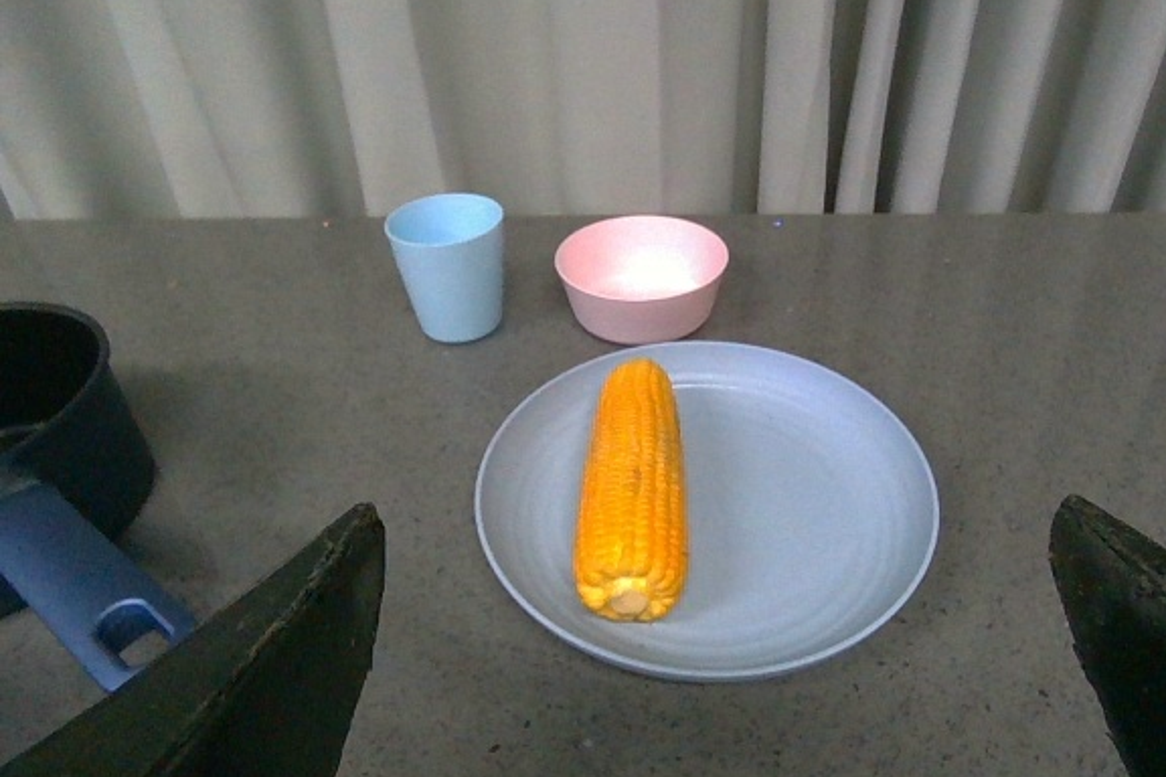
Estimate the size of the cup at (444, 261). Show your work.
Actual size ≈ 9.9 cm
Edge pixels: (444, 195), (444, 340)
Size in pixels = 340 − 195 = 145 px
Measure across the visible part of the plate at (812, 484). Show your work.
Actual size ≈ 21.6 cm
Edge pixels: (476, 511), (938, 511)
Size in pixels = 938 − 476 = 462 px
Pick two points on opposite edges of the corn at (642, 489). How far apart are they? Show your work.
Actual size ≈ 4.7 cm
Edge pixels: (581, 489), (685, 489)
Size in pixels = 685 − 581 = 104 px
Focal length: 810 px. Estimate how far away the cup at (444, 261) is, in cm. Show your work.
Depth = focal length × actual size / size in pixels = 810 × 9.9 / 145 = 55.3 cm
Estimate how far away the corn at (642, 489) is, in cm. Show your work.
Depth = focal length × actual size / size in pixels = 810 × 4.7 / 104 = 36.6 cm
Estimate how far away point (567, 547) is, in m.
0.385
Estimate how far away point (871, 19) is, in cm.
61.3
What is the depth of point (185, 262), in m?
0.650
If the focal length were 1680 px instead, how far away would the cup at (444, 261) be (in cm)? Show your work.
Depth = focal length × actual size / size in pixels = 1680 × 9.9 / 145 = 114.7 cm
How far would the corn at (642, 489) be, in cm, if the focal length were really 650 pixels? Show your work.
Depth = focal length × actual size / size in pixels = 650 × 4.7 / 104 = 29.4 cm
